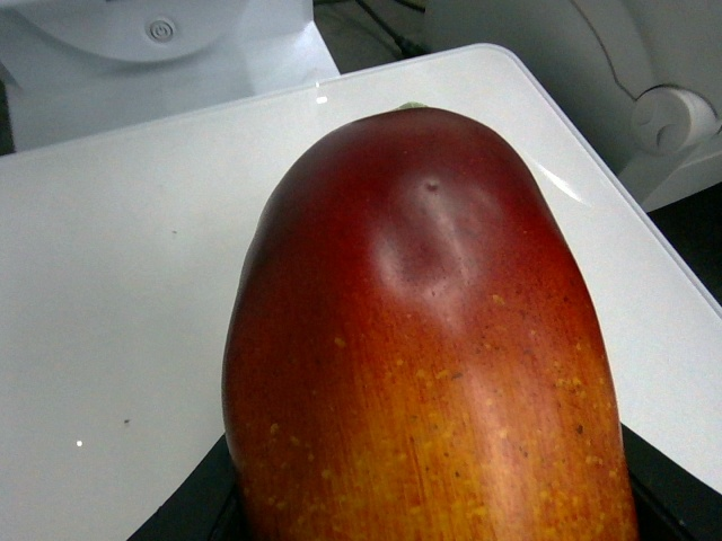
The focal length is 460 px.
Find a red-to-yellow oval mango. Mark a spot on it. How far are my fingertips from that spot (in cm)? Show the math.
Where the fingertips would meet: pixel (411, 382), depth ≈ 10.0 cm
Red-to-yellow oval mango: pixel (420, 391), depth ≈ 6.1 cm
Forward = object depth - fingertip depth = 6.1 - 10.0 = -3.9 cm
Right of the fingertips ≈ -0.2 cm
Down from the fingertips ≈ -0.8 cm
Distance = √(forward² + right² + down²) = √((-3.9)² + (-0.2)² + (-0.8)²) = 4.0 cm
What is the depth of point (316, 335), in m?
0.06
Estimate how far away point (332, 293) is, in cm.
6.5
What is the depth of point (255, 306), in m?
0.07
